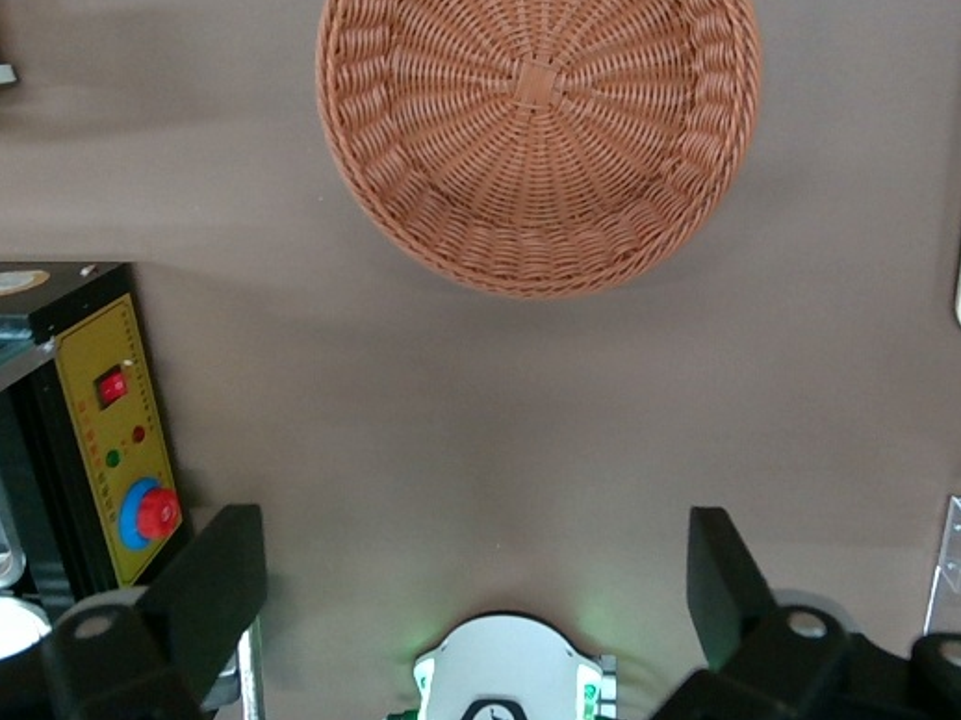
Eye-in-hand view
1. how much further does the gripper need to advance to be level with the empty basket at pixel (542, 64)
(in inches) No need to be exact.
15 inches.
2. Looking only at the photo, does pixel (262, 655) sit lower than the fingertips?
Yes.
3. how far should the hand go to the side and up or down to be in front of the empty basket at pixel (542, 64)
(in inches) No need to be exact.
1 inch to the right / 6 inches up.
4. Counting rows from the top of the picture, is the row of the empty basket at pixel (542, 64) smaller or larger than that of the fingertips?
The row number is smaller for the empty basket at pixel (542, 64).
